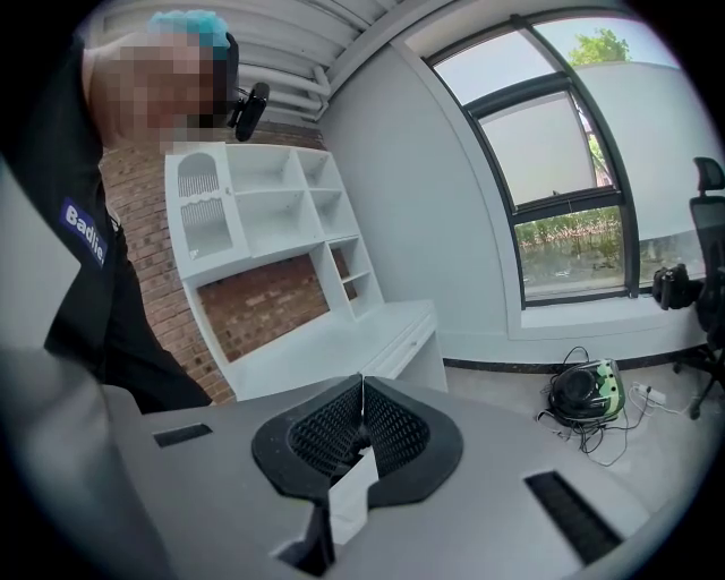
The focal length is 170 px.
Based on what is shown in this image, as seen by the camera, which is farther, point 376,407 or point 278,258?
point 278,258

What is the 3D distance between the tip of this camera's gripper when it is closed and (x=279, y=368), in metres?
0.699

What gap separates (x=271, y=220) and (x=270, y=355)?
0.752 meters

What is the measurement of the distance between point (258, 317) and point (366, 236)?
102.1cm

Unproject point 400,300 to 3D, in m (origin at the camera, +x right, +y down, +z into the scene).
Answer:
(0.299, 0.089, 1.413)

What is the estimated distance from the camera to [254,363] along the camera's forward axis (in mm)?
709

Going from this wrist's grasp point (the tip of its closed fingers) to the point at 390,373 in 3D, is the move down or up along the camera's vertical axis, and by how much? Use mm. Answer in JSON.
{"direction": "down", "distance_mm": 271}

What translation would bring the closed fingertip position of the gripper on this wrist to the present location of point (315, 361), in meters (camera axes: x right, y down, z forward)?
(-0.191, 0.236, 0.537)

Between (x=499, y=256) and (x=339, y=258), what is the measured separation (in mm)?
1055

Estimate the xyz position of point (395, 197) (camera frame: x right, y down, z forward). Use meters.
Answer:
(0.224, -0.666, 1.132)

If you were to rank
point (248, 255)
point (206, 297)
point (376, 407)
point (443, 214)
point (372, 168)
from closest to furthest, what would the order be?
point (376, 407) < point (248, 255) < point (206, 297) < point (443, 214) < point (372, 168)

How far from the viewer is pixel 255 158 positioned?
0.730 metres

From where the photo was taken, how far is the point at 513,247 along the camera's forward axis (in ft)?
2.567

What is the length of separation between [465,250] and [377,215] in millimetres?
697

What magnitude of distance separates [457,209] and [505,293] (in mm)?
604

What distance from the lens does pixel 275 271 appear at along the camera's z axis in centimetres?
99.4

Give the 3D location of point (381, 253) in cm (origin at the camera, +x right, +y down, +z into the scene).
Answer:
(13.5, -30.4, 138.1)

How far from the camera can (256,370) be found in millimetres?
643

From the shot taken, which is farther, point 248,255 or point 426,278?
point 426,278

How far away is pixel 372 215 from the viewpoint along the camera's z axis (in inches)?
51.54

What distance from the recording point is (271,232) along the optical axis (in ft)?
2.929

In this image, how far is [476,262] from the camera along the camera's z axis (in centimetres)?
94.8

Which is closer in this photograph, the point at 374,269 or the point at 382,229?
the point at 382,229

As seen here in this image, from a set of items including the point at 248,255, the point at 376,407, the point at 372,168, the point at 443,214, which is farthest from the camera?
the point at 372,168

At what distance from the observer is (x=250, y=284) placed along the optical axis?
88.5 centimetres

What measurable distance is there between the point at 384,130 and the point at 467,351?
1767 mm

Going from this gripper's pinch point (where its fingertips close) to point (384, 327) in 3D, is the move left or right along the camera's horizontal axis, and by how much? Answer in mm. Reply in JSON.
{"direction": "right", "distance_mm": 103}
